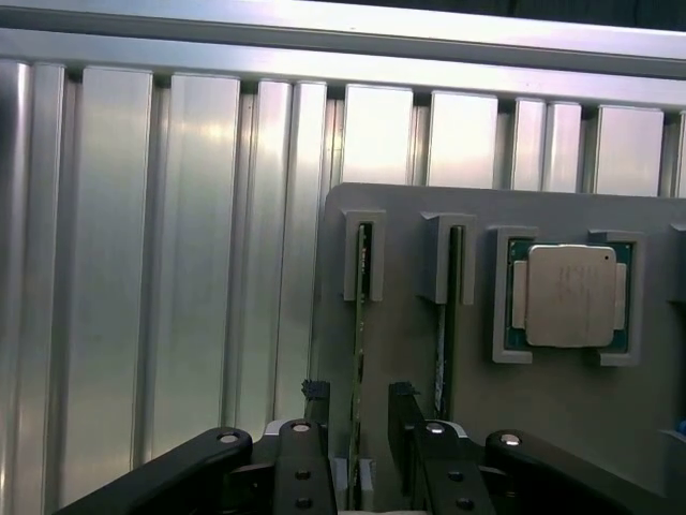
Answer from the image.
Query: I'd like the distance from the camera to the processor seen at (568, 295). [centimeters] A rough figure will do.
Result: It's 18 centimeters away.
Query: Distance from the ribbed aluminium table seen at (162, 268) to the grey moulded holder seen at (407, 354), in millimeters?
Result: Looks like 118 millimeters.
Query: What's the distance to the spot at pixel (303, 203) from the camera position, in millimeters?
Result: 193 millimeters or so.
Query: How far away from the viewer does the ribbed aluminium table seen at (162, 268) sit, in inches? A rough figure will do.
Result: About 8 inches from the camera.
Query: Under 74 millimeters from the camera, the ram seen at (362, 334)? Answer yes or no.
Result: no
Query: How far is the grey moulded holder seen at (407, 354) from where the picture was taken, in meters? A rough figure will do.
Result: About 0.19 meters from the camera.
